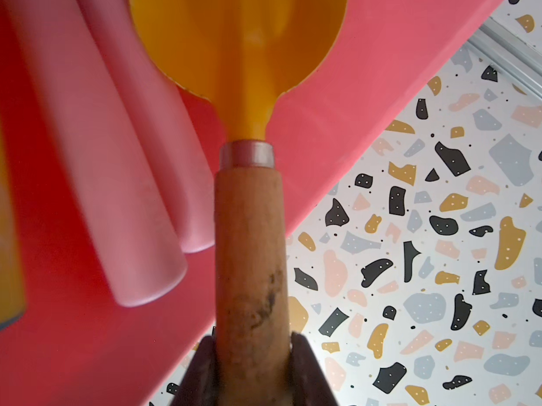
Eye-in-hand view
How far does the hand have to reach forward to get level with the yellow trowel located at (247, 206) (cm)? Around 0.8 centimetres to go.
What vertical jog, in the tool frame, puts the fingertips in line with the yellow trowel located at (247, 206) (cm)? That's 4.6 centimetres up, gripper frame.
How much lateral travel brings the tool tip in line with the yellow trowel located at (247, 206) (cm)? 0.2 centimetres to the left to line up with the yellow trowel located at (247, 206).
